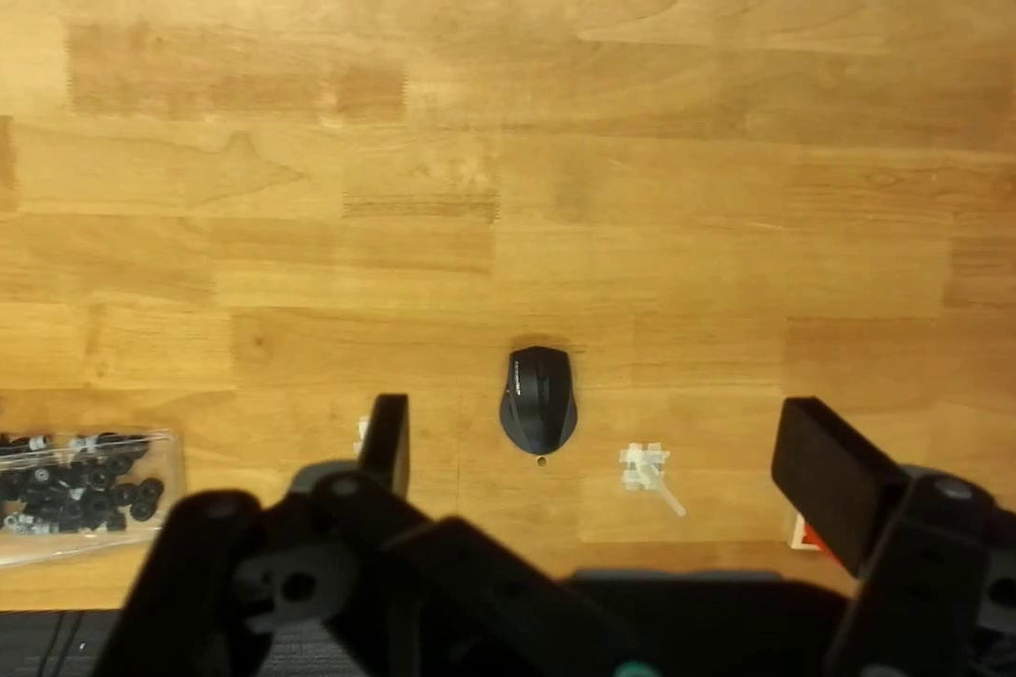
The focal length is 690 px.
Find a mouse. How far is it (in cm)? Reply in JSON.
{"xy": [540, 400], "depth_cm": 60.8}
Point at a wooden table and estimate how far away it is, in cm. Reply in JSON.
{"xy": [419, 254], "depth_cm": 60.8}
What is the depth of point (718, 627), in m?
0.09
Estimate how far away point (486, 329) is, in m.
0.63
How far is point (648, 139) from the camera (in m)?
0.60
